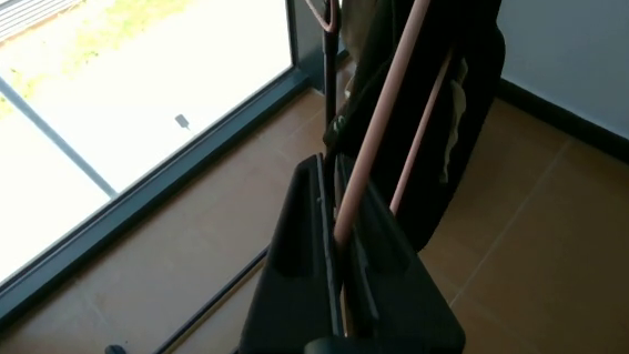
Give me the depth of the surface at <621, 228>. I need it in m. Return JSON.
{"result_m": 1.24}
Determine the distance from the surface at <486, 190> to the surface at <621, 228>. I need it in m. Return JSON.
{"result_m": 0.44}
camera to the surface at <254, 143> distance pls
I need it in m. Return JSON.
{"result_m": 1.55}
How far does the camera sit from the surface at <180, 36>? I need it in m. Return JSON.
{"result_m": 1.24}
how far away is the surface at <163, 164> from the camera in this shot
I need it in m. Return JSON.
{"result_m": 1.42}
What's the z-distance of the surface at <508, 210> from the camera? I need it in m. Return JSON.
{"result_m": 1.31}
